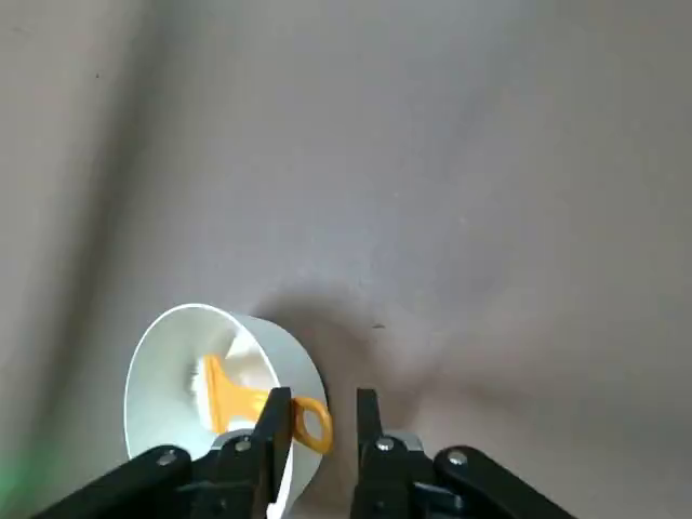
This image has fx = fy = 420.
What distance separates the spot at pixel (72, 324) from the camera? Answer in a sentence. -> It's 0.346 m away.
please estimate depth for the spot at pixel (524, 316)
Tell me briefly. -> 0.166 m or so.
which is nearer, the spot at pixel (101, 193) or the spot at pixel (554, 58)
Answer in a sentence. -> The spot at pixel (554, 58) is the nearer one.
what is distance of the spot at pixel (642, 56) to the camera
Tell me briefly. -> Depth: 0.149 m.
Compute the depth of the spot at pixel (616, 111) in camera coordinates. Answer in a sentence. -> The spot at pixel (616, 111) sits about 0.152 m away.
Determine whether the spot at pixel (575, 281) is positioned at a distance of less than 0.4 m from the camera. -> Yep
